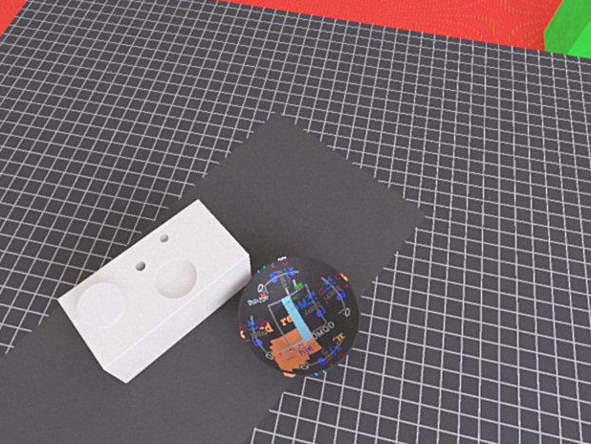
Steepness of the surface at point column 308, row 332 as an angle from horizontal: 0 degrees
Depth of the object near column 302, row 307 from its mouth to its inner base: 1.3 inches
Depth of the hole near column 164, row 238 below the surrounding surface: 0.3 inches
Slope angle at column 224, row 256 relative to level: 0 degrees
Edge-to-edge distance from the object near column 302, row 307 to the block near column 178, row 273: 0.3 inches
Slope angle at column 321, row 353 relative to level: 46 degrees
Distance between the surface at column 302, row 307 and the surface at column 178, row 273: 4.8 inches
